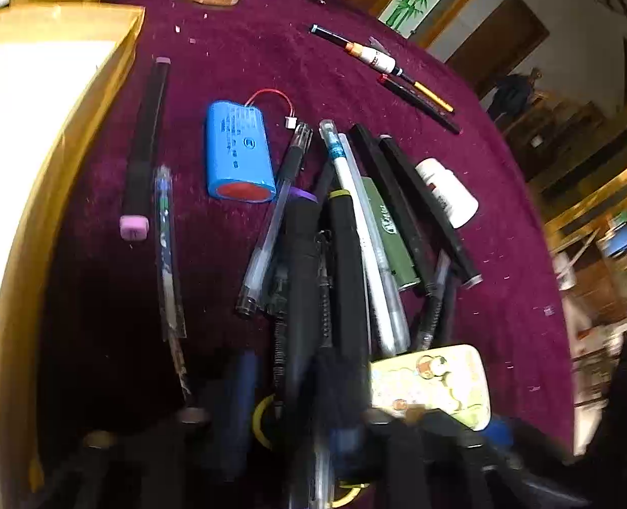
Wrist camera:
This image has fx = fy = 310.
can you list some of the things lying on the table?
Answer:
pens, markers, a blue battery pack, a white bottle, a small yellow tin
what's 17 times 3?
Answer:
51
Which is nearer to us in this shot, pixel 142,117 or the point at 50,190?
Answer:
the point at 50,190
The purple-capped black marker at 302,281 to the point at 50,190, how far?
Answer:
108 millimetres
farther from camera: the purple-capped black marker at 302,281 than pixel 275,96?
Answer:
no
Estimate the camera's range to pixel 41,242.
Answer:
75 millimetres
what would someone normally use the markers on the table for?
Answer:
they're used for writing or drawing.
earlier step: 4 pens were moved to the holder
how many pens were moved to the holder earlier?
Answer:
4 pens
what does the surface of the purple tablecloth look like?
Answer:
soft and velvety, with small specks
